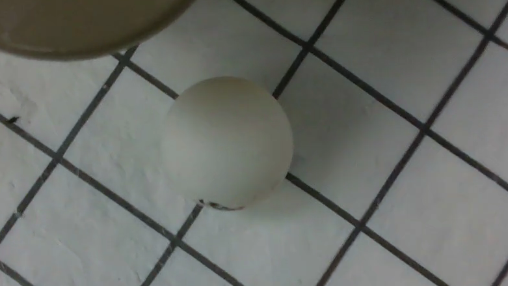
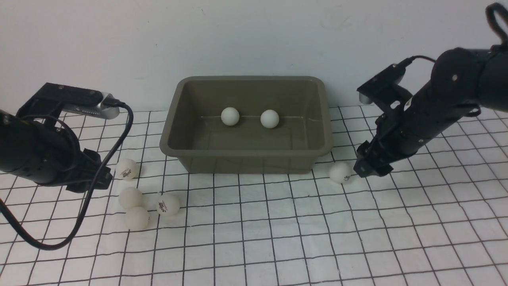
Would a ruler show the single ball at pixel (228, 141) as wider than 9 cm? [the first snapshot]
No.
